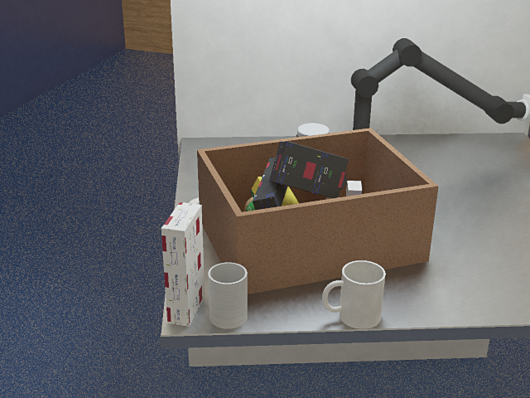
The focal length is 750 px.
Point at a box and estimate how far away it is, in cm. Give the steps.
Position in the image: (183, 263)
Opposite edges: (181, 202), (185, 325)
Apparent size = sqrt((185 - 181)^2 + (325 - 202)^2) = 123 px
Real size ≈ 21.5 cm
Depth = focal length * real size / apparent size = 750 * 21.5 / 123 = 131.1 cm
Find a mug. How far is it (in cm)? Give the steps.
Position in the image: (358, 296)
Opposite edges: (349, 326), (356, 261)
Apparent size = sqrt((356 - 349)^2 + (326 - 261)^2) = 65 px
Real size ≈ 11.4 cm
Depth = focal length * real size / apparent size = 750 * 11.4 / 65 = 131.5 cm
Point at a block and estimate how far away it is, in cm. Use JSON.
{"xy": [354, 188], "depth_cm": 153.8}
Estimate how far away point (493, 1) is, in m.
1.921
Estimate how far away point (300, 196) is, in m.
1.685
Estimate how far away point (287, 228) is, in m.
1.360
